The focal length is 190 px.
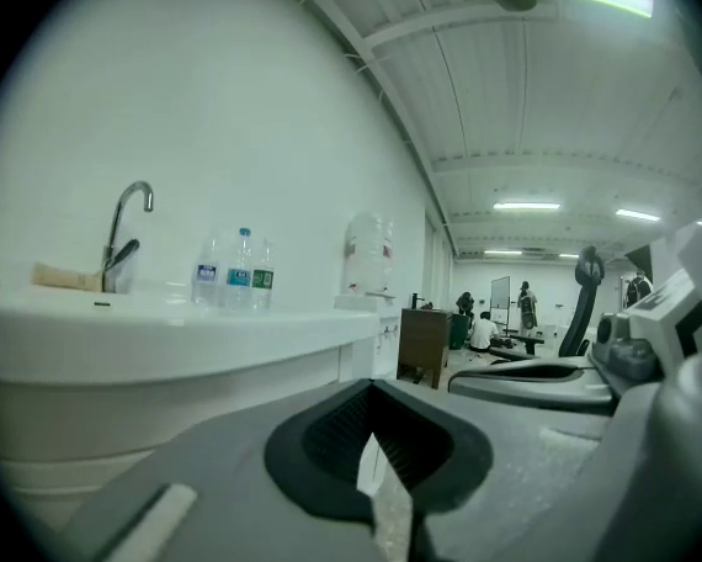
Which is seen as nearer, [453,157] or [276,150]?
[276,150]

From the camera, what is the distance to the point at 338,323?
0.950ft

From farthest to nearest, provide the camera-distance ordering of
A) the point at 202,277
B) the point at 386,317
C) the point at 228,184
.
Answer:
the point at 386,317
the point at 228,184
the point at 202,277

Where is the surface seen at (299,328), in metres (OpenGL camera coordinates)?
(-0.066, -0.060, -0.230)

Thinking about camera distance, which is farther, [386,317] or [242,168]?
[386,317]

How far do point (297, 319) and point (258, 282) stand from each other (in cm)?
39.4

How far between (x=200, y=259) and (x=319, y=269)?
553 millimetres

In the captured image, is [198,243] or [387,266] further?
[387,266]

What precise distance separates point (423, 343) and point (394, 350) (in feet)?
2.493

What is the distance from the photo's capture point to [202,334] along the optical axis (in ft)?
0.459

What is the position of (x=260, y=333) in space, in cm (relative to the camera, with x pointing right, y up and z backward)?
(-9.8, -5.5, -18.7)

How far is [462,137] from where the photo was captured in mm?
1805

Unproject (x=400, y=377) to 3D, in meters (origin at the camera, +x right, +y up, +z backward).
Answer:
(0.533, -1.068, -1.845)

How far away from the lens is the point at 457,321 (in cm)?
290.4

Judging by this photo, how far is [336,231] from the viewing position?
1044mm

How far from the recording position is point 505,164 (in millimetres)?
1824

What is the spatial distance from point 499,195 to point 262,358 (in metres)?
4.146

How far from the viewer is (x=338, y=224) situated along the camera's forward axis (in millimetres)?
1054

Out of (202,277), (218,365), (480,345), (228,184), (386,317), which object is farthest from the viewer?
(480,345)

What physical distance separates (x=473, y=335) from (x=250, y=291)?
12.381 feet

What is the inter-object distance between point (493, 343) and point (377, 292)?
339.8cm

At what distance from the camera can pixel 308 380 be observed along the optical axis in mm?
301

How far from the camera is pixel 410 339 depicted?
1.723 metres
